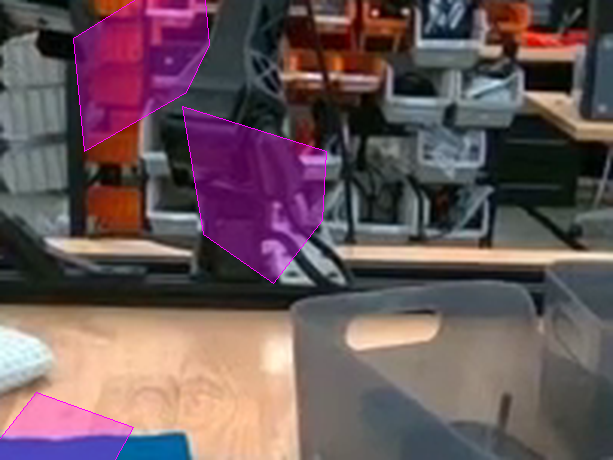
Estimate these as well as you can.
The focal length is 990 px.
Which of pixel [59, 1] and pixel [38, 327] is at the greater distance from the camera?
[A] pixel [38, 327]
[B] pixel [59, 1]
A
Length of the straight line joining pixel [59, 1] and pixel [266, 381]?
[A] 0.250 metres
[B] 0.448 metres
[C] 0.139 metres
A
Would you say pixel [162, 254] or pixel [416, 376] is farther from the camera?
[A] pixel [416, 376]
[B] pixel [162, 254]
B
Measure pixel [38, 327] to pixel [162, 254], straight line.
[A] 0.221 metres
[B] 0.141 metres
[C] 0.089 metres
B
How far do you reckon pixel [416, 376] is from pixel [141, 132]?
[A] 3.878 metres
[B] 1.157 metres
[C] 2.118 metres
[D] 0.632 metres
C
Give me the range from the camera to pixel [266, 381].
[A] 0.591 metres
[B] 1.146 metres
A
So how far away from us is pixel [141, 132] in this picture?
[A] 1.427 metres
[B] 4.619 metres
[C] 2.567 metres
C
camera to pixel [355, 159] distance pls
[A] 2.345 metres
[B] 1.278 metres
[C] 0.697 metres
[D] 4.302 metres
A
